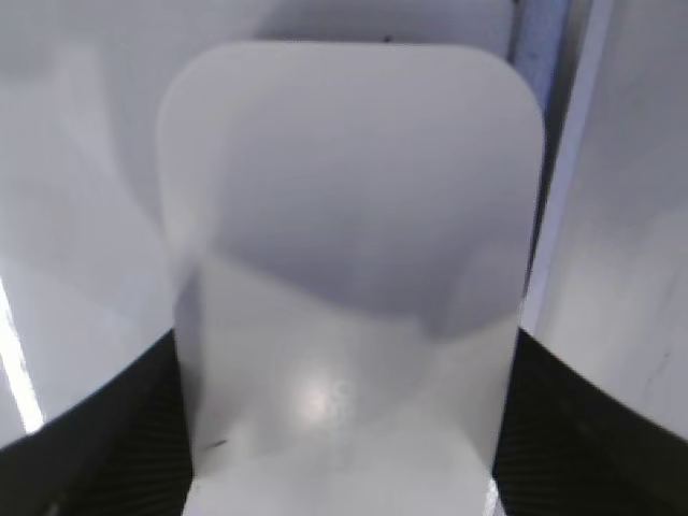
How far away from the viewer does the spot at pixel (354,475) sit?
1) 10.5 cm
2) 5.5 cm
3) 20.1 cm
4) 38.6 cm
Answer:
1
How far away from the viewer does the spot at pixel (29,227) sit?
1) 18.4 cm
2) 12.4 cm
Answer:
2
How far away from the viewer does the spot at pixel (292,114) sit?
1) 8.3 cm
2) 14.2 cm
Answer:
1
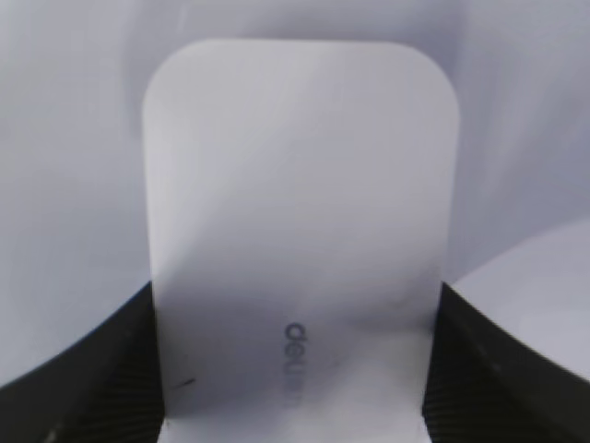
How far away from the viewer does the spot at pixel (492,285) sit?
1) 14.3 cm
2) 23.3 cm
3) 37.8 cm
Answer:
1
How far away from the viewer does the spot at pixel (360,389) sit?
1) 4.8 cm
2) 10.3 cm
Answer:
2
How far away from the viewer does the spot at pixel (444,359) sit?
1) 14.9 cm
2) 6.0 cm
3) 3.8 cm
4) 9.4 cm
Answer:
4
